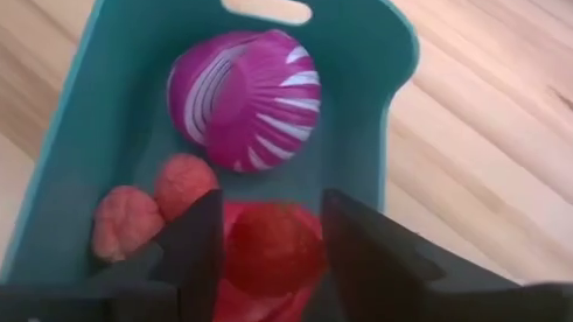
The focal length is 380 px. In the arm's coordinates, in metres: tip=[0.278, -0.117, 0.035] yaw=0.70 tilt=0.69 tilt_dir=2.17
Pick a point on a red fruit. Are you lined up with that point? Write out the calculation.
Red fruit: pixel (272, 247)
Going straight down, the gripper lands at: (278, 200)
Gap right in the image ≈ -0.004 m
Gap up in the image ≈ -0.014 m
Image right, in the arm's axes = (cos(yaw), sin(yaw)) = (cos(0.70), sin(0.70)) = (0.765, 0.644)
Image up, in the arm's axes = (-sin(yaw), cos(yaw)) = (-0.644, 0.765)
Move = gap right × image right + gap up × image up = -0.004 × (0.765, 0.644) + (-0.014) × (-0.644, 0.765) = (0.006, -0.013) m
Target = tip + move = (0.278, -0.117) + (0.006, -0.013) = (0.284, -0.130) m
Length of the move = √(0.006² + (-0.013)²) = 0.014 m
Lined up (within 0.02 m)? 0.014 < 0.02, so yes
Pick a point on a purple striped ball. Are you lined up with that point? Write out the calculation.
Purple striped ball: pixel (245, 99)
Going straight down, the gripper lands at: (278, 200)
Gap right in the image ≈ -0.009 m
Gap up in the image ≈ 0.035 m
Image right, in the arm's axes = (cos(yaw), sin(yaw)) = (cos(0.70), sin(0.70)) = (0.765, 0.644)
Image up, in the arm's axes = (-sin(yaw), cos(yaw)) = (-0.644, 0.765)
Move = gap right × image right + gap up × image up = -0.009 × (0.765, 0.644) + 0.035 × (-0.644, 0.765) = (-0.029, 0.021) m
Target = tip + move = (0.278, -0.117) + (-0.029, 0.021) = (0.249, -0.096) m
Length of the move = √((-0.029)² + 0.021²) = 0.036 m
Lined up (within 0.02 m)? 0.036 ≥ 0.02, so no
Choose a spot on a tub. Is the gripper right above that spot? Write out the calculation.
Tub: pixel (105, 99)
Going straight down, the gripper lands at: (278, 200)
Gap right in the image ≈ -0.057 m
Gap up in the image ≈ 0.036 m
Image right, in the arm's axes = (cos(yaw), sin(yaw)) = (cos(0.70), sin(0.70)) = (0.765, 0.644)
Image up, in the arm's axes = (-sin(yaw), cos(yaw)) = (-0.644, 0.765)
Move = gap right × image right + gap up × image up = -0.057 × (0.765, 0.644) + 0.036 × (-0.644, 0.765) = (-0.067, -0.009) m
Target = tip + move = (0.278, -0.117) + (-0.067, -0.009) = (0.211, -0.126) m
Length of the move = √((-0.067)² + (-0.009)²) = 0.068 m
Lined up (within 0.02 m)? 0.068 ≥ 0.02, so no
